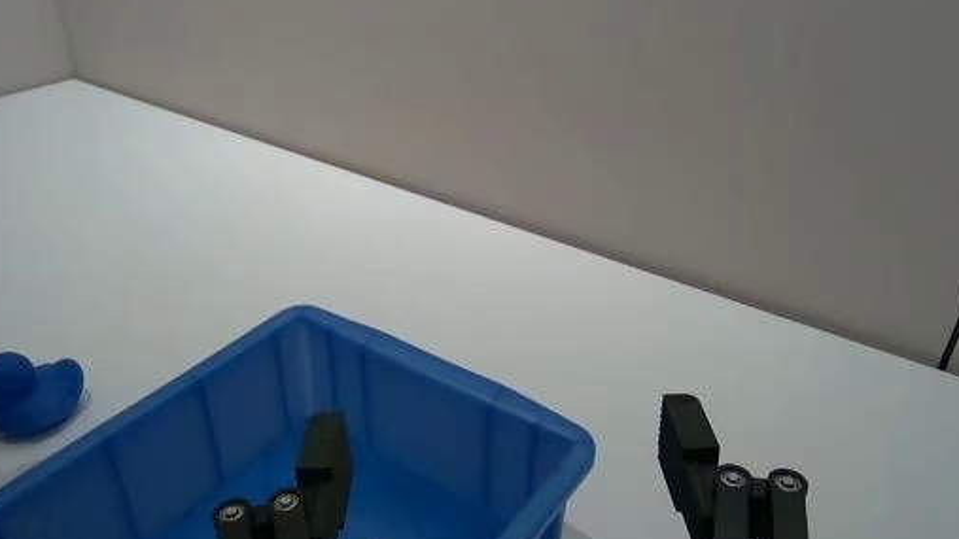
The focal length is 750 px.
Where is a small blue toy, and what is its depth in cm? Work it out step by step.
Position in the image: (29, 399)
Opposite edges: (18, 440), (28, 359)
Size in pixels = √((28 - 18)² + (440 - 359)²) = 82 px
Actual size ≈ 4.3 cm
Depth = focal length · actual size / size in pixels = 750 · 4.3 / 82 = 39.3 cm
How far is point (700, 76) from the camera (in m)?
0.490
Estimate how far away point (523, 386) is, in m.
0.444
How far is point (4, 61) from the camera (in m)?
0.846
